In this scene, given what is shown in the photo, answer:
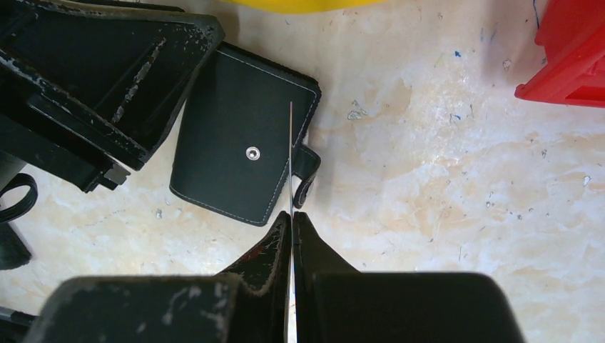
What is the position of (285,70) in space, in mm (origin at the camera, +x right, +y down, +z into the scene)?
(-10, -59, 176)

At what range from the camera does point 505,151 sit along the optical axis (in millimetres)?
178

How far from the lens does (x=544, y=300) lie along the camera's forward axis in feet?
0.693

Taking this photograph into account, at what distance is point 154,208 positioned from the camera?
0.244 metres

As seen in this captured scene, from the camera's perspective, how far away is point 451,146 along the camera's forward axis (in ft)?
0.599

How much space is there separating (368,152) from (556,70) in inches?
3.87

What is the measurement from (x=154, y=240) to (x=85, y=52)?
0.181m

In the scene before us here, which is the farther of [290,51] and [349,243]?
[349,243]

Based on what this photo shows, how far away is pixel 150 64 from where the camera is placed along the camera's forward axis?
13.5 cm

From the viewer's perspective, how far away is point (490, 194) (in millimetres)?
189

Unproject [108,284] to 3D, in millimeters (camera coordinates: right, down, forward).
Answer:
(-21, 12, 33)

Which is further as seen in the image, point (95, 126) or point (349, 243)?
point (349, 243)

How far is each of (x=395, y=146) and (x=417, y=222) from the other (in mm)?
56

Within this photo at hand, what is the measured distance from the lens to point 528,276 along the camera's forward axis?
206 mm

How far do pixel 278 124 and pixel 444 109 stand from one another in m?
0.096

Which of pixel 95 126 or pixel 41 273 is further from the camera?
pixel 41 273

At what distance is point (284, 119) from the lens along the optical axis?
181 mm

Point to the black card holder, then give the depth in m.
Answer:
(228, 153), 0.194 m
